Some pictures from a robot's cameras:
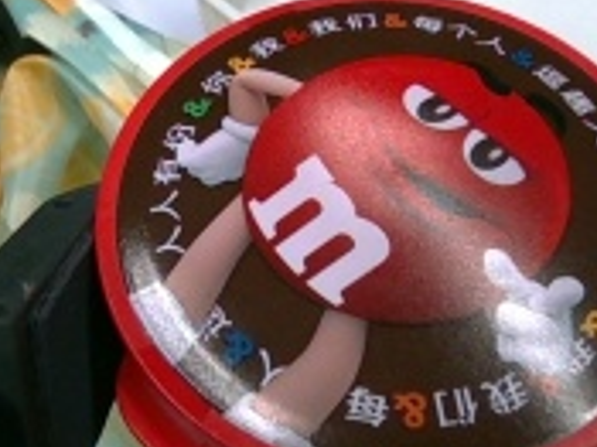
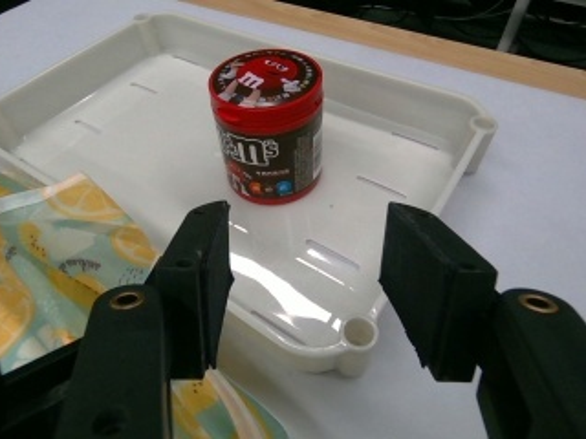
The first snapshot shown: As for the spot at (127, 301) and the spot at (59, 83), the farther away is the spot at (59, 83).
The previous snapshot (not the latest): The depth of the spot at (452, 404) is 0.072 m.
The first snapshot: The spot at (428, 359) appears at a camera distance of 0.074 m.
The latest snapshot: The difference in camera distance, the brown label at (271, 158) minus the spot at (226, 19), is -0.212 m.
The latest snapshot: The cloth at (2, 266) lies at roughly 0.206 m from the camera.
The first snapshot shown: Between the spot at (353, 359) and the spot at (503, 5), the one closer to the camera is the spot at (353, 359).
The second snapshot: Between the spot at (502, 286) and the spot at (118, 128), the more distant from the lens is the spot at (118, 128).
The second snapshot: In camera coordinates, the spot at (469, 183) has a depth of 0.268 m.
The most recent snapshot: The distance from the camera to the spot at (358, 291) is 0.219 m.
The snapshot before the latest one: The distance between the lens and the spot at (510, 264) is 0.079 m.
